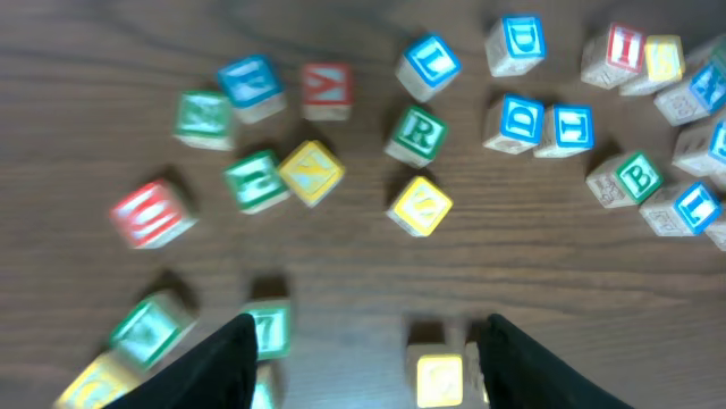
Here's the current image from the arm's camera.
> If your eyes travel down the frame, which of the yellow block at pixel (311, 169) or the wooden block at pixel (429, 66) is the final one they meet?
The yellow block.
> Imagine showing someone this image flipped left-to-right; which object would they see farther left, the wooden block at pixel (429, 66) or the yellow block at pixel (311, 169)?
The wooden block.
> If you slide a sheet of paper up over the printed photo from its bottom edge, which of the yellow block at pixel (311, 169) or the wooden block at pixel (429, 66) gets hidden first?
The yellow block.
> Putting the wooden block at pixel (429, 66) into the spot the yellow block at pixel (311, 169) currently occupies means moving it which way in the image, left or right?
Left.
